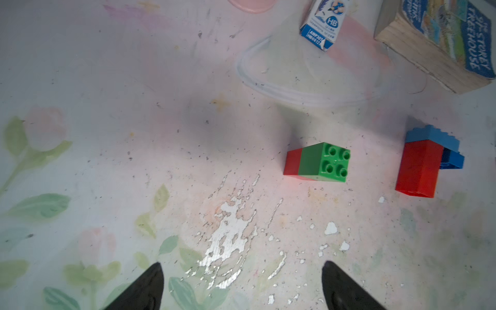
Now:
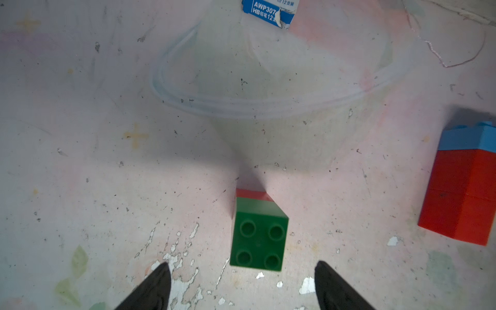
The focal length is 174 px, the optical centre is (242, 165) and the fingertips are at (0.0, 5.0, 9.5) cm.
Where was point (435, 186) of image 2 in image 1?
[404, 164]
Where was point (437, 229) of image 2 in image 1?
[406, 189]
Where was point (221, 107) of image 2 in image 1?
[281, 93]
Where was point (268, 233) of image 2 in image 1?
[342, 156]
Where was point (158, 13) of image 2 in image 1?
[245, 22]
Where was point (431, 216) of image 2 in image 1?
[403, 181]
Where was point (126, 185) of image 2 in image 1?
[208, 138]
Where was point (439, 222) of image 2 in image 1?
[407, 184]
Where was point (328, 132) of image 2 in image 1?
[346, 122]
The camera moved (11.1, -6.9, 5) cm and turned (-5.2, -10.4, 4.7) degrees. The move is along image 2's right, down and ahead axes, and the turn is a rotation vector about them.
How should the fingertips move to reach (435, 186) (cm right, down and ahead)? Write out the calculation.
Same point in image 1: (404, 164)
Lens distortion: small
Corrected for the turn = (404, 164) rotated by (5.2, 10.4, -4.7) degrees = (476, 128)
Disparity in y = 128 - 186 = -58 px
Pixels from centre = 128 - 165 = -37 px
Depth = (focal length · move down - pixels from centre · move ahead) / disparity = (174 · (-6.9) - (-37) · 5) / (-58) = (-1200.6 - (-185)) / (-58) = -1015.6 / (-58) = 17.5 cm
Right of the camera ≈ 19.4 cm
Down from the camera ≈ 1.9 cm
From the fingertips = (right, down, depth) - fingertips = (19.4, 1.9, 17.5) - (0.0, 5.0, 9.5) = (19.4, -3.1, 8.0) cm
Between the fingers? no
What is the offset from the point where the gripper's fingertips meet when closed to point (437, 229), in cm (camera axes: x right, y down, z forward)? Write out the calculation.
Same point in image 1: (406, 189)
Lens distortion: small
Corrected for the turn = (406, 189) rotated by (5.2, 10.4, -4.7) degrees = (479, 159)
Disparity in y = 159 - 229 = -70 px
Pixels from centre = 159 - 165 = -6 px
Depth = (focal length · move down - pixels from centre · move ahead) / disparity = (174 · (-6.9) - (-6) · 5) / (-70) = (-1200.6 - (-30)) / (-70) = -1170.6 / (-70) = 16.7 cm
Right of the camera ≈ 18.8 cm
Down from the camera ≈ 5.6 cm
From the fingertips = (right, down, depth) - fingertips = (18.8, 5.6, 16.7) - (0.0, 5.0, 9.5) = (18.8, 0.6, 7.2) cm
Between the fingers? no
